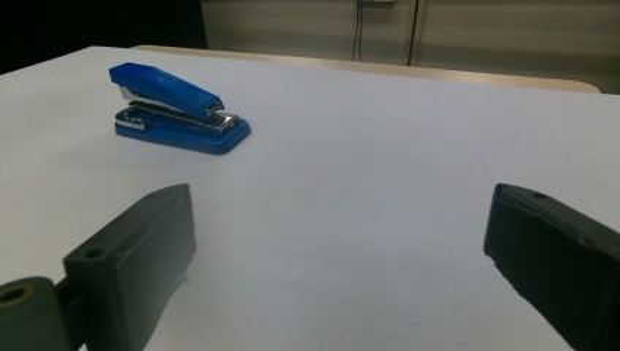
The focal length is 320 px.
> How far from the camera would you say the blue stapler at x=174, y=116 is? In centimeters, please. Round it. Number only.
28
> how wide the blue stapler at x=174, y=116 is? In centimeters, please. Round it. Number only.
6
